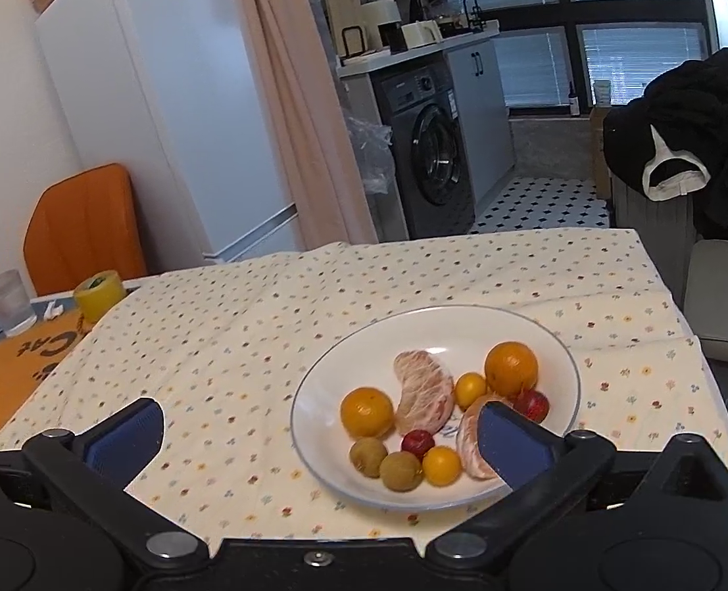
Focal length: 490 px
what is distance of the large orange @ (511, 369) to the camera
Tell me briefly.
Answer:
13.3 inches, roughly.
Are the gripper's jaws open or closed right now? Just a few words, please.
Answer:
Open, jaws wide apart.
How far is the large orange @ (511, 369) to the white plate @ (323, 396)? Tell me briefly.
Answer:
roughly 5.7 inches
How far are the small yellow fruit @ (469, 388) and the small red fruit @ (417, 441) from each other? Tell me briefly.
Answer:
Approximately 2.4 inches.
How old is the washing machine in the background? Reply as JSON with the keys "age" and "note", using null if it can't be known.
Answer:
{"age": null, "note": "The photo can't show how old the washing machine is."}
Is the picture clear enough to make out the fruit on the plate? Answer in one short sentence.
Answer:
Yes, the fruit is clear enough to make out.
